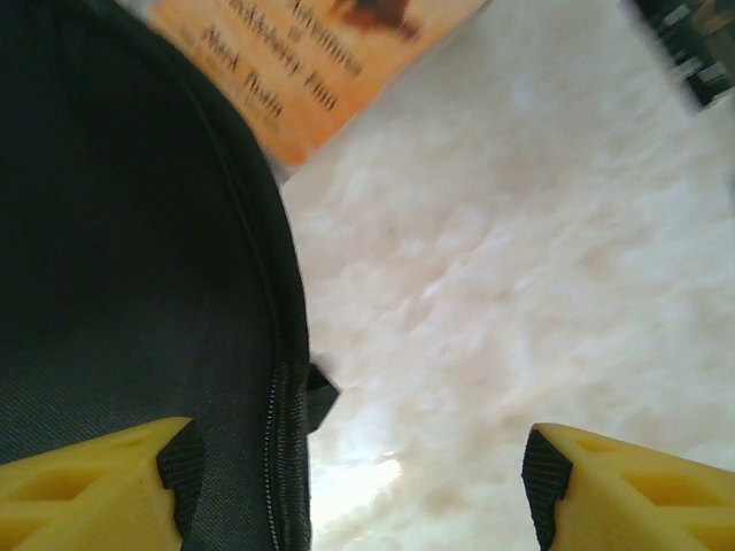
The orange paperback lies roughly 20.9 cm from the fingertips.
